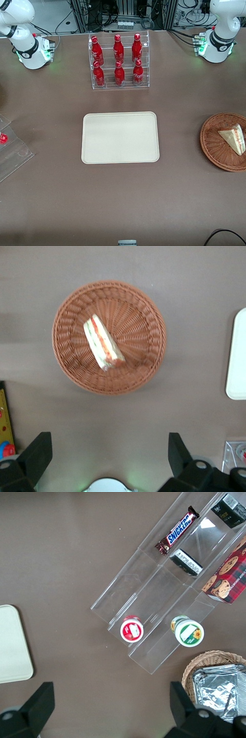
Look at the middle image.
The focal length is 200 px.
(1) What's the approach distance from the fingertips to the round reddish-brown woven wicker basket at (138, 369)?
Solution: 40.4 cm.
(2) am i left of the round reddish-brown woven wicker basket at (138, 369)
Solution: Yes.
